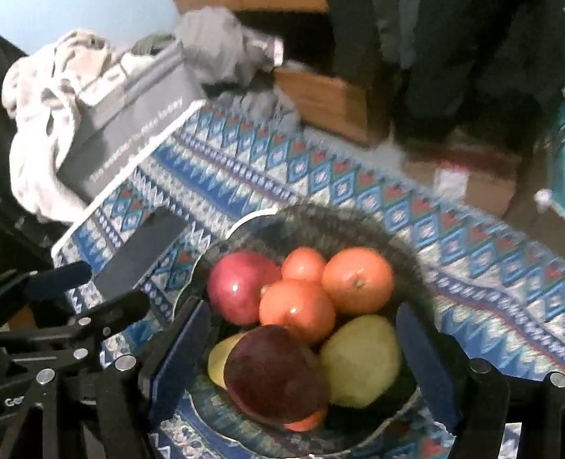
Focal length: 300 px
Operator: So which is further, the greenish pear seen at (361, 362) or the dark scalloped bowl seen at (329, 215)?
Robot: The dark scalloped bowl
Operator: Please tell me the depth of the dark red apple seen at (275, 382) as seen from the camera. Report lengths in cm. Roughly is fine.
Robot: 16cm
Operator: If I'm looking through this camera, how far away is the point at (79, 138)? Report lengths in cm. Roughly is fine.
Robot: 42cm
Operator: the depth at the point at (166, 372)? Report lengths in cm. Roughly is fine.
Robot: 7cm
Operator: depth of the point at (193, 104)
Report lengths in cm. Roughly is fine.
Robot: 53cm
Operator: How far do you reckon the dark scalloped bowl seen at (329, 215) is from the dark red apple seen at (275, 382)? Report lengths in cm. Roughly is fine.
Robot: 22cm
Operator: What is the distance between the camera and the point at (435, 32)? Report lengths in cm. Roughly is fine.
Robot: 34cm
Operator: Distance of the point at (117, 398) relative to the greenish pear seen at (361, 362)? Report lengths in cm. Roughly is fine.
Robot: 18cm
